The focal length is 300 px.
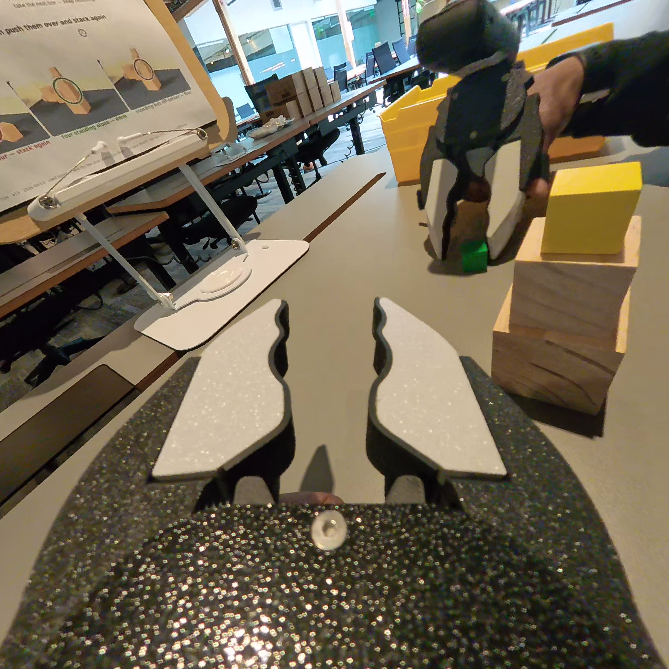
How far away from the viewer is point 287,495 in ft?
0.57

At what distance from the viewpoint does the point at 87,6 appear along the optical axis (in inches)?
11.74

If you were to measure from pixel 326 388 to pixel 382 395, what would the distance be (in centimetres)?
14.7

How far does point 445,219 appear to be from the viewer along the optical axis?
0.28 m

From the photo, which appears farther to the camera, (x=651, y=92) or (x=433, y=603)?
(x=651, y=92)

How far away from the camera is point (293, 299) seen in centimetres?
33.2

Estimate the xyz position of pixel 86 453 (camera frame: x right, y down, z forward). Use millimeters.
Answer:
(-207, 99, 250)

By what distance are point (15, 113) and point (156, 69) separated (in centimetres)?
15.6

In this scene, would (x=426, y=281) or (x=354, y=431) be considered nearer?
(x=354, y=431)

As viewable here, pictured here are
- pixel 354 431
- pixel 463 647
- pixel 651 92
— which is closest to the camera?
pixel 463 647

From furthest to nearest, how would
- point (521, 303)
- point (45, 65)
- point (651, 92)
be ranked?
1. point (45, 65)
2. point (651, 92)
3. point (521, 303)

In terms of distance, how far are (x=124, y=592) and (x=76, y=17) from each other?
0.49 meters

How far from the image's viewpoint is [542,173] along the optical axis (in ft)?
0.82

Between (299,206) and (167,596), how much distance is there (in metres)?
0.61

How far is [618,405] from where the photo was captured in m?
0.16

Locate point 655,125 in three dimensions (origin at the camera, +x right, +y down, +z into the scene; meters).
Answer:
(0.278, -0.182, 0.256)

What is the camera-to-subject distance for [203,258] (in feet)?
7.24

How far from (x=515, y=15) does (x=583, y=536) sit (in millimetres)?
7472

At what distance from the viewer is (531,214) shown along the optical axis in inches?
12.07

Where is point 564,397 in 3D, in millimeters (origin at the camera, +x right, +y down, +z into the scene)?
(122, 33, 159)

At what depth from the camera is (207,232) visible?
209.3 cm

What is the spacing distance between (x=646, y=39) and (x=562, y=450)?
342 mm

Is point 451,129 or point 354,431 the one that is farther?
point 451,129
